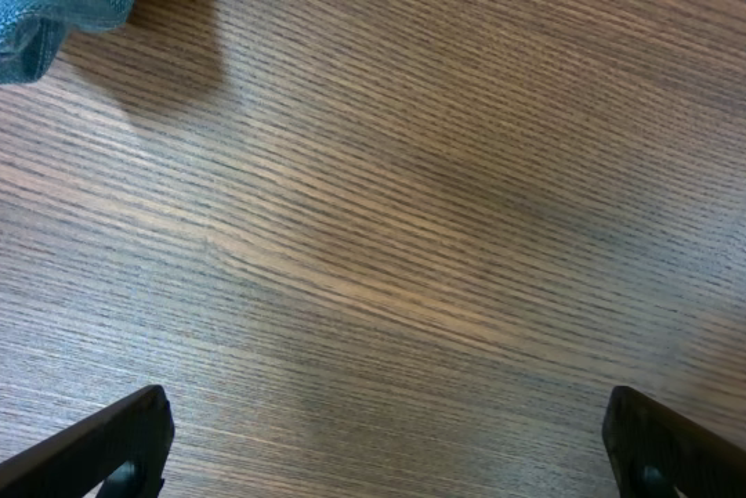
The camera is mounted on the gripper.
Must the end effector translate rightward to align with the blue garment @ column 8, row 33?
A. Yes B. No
B
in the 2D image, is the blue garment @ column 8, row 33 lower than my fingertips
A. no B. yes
A
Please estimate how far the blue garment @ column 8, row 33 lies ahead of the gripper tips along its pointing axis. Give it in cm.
1.5 cm.
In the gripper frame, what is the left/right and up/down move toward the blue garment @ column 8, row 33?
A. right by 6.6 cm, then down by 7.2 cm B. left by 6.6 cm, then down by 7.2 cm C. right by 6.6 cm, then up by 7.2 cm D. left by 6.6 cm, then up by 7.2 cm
D
